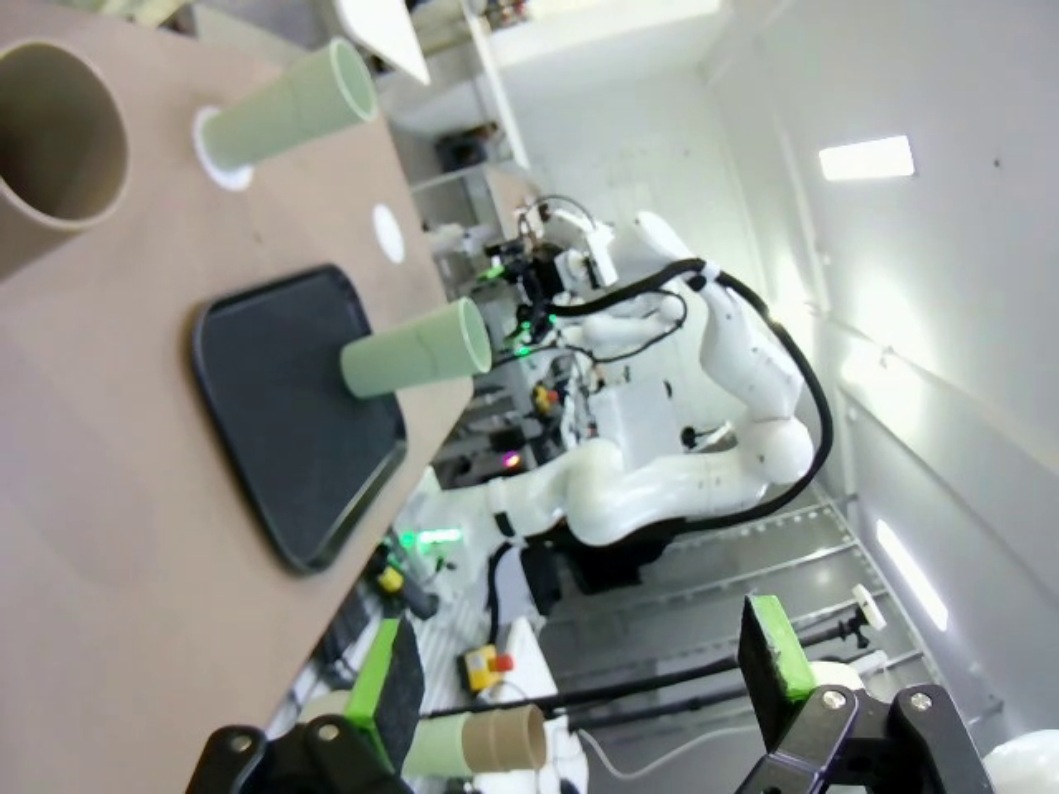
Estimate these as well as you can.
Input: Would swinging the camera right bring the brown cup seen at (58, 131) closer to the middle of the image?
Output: no
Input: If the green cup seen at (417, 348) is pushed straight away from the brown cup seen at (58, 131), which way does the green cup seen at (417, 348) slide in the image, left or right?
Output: right
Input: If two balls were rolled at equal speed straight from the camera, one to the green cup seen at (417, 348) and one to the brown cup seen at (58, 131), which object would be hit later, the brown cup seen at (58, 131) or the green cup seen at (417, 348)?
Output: the green cup
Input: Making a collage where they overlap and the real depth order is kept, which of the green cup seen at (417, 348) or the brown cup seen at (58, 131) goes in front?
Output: the brown cup
